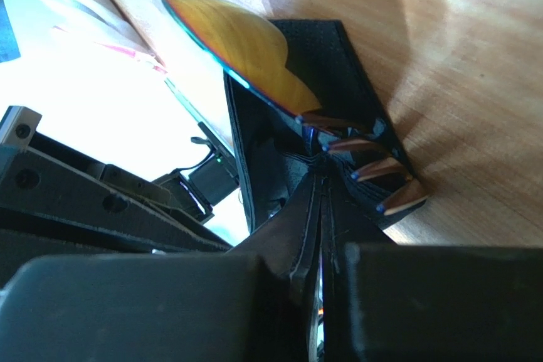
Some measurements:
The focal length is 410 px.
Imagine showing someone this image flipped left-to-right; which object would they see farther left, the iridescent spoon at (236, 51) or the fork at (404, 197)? The fork
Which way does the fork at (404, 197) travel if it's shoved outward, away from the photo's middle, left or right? Right
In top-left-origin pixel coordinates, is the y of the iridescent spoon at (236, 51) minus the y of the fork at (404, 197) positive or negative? Negative
